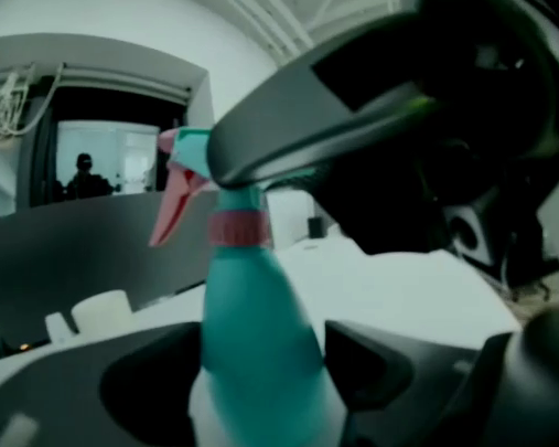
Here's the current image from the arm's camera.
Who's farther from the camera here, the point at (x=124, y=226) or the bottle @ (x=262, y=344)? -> the point at (x=124, y=226)
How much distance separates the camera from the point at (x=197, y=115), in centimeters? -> 76.6 cm
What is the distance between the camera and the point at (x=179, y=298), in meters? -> 0.316 m
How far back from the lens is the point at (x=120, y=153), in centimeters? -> 69.2 cm
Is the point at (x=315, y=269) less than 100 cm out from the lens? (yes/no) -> yes
